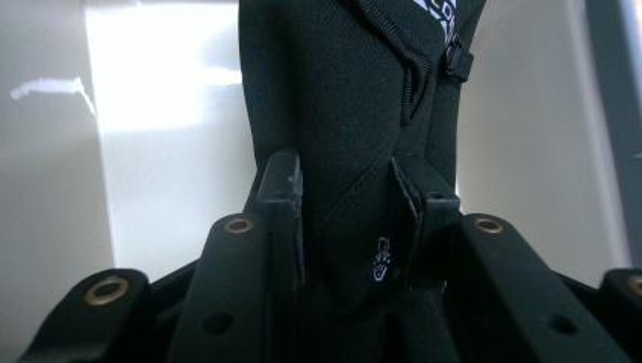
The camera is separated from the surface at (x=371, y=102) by nine centimetres.
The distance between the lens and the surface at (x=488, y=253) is six centimetres.
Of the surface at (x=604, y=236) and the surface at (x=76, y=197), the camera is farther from the surface at (x=604, y=236).
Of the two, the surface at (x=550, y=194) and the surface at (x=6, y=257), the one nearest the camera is the surface at (x=6, y=257).
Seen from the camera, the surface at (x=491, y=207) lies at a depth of twenty centimetres.
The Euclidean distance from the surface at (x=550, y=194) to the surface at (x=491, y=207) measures five centimetres.
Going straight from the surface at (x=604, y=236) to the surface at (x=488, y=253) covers twenty-three centimetres.
